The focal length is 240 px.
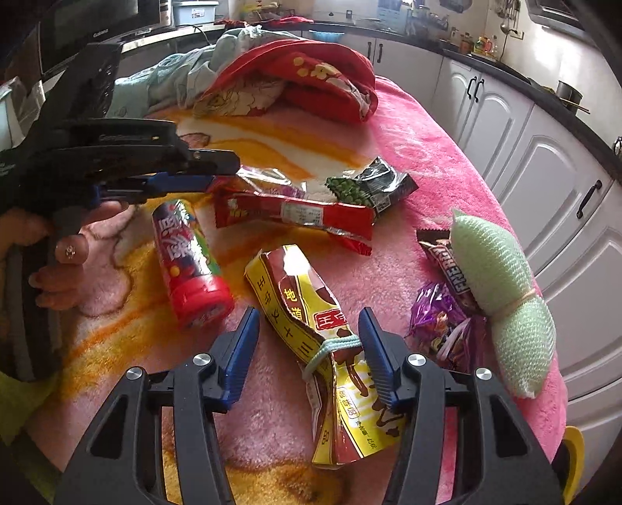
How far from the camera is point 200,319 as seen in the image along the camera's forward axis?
0.11m

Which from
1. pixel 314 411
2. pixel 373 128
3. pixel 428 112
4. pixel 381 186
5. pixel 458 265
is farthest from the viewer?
pixel 428 112

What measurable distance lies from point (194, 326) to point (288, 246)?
0.07 metres

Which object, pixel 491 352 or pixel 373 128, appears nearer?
pixel 491 352

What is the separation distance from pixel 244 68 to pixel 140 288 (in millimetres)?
303

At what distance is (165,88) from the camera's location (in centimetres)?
31.3

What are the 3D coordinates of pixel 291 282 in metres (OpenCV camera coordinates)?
(-0.009, 0.014, 0.120)

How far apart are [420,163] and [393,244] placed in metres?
0.13

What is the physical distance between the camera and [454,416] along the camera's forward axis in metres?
0.10

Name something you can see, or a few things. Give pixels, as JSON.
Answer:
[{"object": "yellow bin", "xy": [575, 455]}]

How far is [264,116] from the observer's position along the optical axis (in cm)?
28.4

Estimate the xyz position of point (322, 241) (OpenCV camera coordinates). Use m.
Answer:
(0.009, -0.009, 0.164)

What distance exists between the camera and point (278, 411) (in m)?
0.10

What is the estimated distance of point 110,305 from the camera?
0.12m

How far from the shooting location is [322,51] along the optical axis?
0.758 feet

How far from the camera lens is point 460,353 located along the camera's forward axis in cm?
10.2

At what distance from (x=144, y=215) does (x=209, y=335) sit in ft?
0.43

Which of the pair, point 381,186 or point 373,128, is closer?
point 381,186
